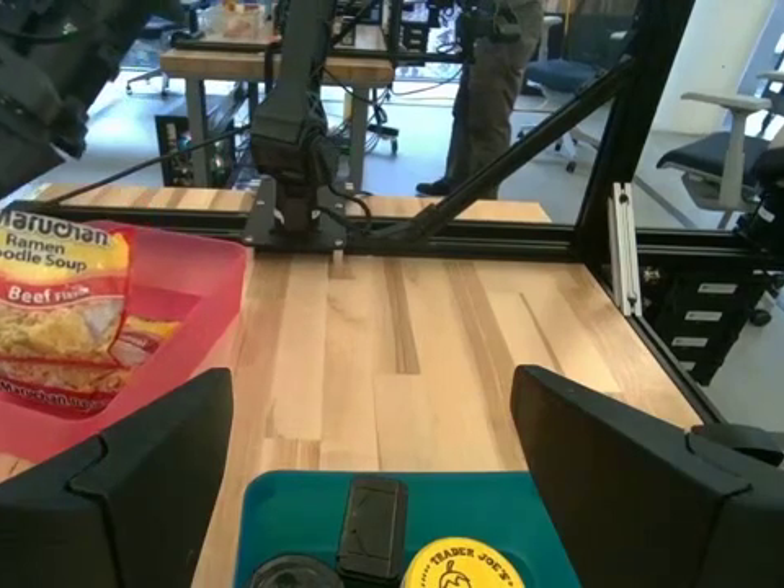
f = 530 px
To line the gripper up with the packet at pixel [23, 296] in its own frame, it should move 22.2 cm left and 6.5 cm down.
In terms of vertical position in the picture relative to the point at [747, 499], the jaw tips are further up.
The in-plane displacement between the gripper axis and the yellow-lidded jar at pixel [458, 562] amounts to 4.1 cm right and 11.9 cm down.
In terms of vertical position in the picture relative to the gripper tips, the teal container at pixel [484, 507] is further down.
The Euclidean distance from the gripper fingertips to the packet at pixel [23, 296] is 33.4 cm.
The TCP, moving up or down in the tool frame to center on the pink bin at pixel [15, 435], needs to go 16.0 cm down.
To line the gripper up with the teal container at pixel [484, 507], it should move 8.0 cm right and 16.9 cm down.
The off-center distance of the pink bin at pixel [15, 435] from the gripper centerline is 23.4 cm left.
